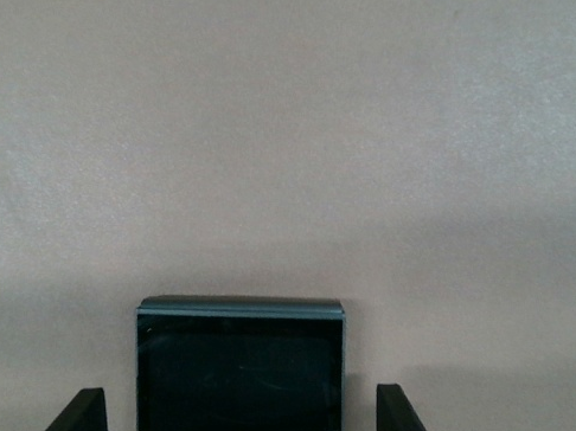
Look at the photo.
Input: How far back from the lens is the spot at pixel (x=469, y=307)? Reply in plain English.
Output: About 16.5 cm.
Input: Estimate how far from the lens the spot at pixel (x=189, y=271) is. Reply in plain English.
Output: It's roughly 16.8 cm from the lens.
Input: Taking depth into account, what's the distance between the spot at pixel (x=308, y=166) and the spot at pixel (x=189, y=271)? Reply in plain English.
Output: Approximately 5.9 cm.
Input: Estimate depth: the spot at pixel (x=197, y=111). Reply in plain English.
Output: Depth: 16.9 cm.
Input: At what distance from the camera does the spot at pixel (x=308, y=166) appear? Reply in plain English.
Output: Estimated at 16.8 cm.
